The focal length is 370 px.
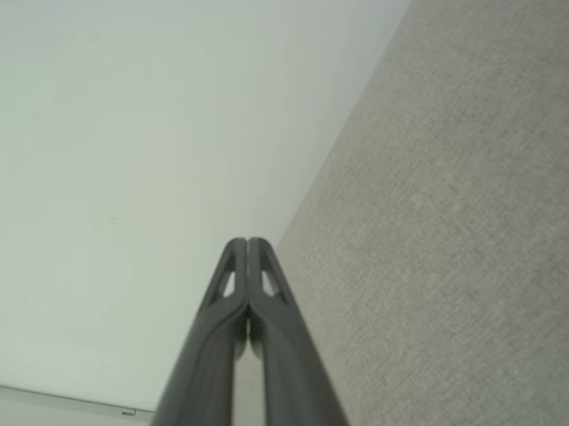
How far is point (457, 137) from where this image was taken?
0.765ft

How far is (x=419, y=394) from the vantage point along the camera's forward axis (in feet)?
0.649

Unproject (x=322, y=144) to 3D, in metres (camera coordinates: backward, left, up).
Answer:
(-0.648, -0.063, 0.118)

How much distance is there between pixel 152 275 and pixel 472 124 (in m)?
0.688

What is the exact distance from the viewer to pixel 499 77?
8.63 inches

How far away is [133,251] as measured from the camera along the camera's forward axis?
2.380 ft

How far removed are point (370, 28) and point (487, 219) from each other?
18.13 inches

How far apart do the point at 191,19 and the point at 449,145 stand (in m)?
0.444

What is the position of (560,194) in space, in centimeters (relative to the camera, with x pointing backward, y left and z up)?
(-16.7, -11.7, 0.8)

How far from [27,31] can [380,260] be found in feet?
1.923

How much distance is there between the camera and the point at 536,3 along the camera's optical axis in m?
0.210

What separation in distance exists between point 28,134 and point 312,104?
1.566ft

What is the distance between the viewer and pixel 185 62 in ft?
1.826

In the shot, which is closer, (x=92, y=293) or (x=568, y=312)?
(x=568, y=312)

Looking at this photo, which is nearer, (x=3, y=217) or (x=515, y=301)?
(x=515, y=301)

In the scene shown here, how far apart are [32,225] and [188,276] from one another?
32.6 centimetres

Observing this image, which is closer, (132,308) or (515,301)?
(515,301)

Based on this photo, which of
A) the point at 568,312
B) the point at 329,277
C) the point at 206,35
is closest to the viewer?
the point at 568,312

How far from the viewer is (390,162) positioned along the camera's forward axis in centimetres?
29.0

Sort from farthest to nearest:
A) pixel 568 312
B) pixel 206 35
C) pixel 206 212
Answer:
pixel 206 212 > pixel 206 35 > pixel 568 312

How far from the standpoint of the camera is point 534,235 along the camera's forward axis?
172mm

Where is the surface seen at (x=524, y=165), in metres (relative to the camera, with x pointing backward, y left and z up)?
(-0.187, -0.113, 0.022)

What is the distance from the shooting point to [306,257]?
381 mm
